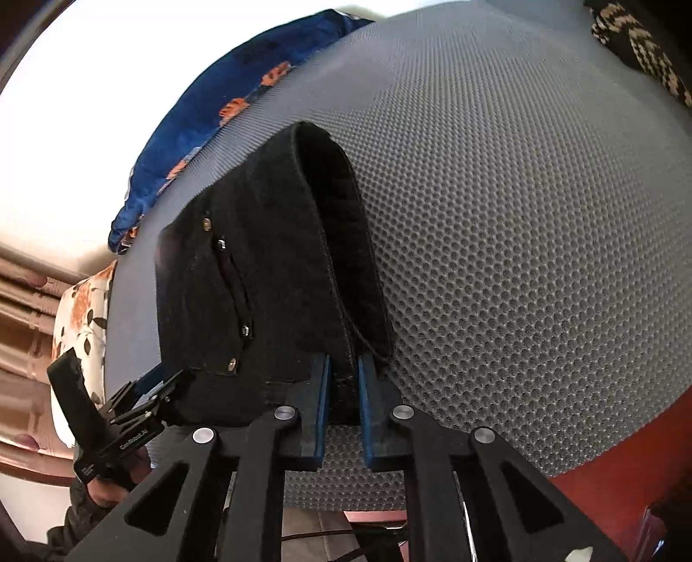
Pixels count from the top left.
Q: What's the depth of pixel (220, 87) in this frame?
A: 320 mm
Q: Tell me if pixel (376, 269) is nearer to the camera than 300 mm. Answer yes or no.
A: Yes
Q: How much depth separates pixel (497, 221) from pixel (329, 165)?
A: 29 mm
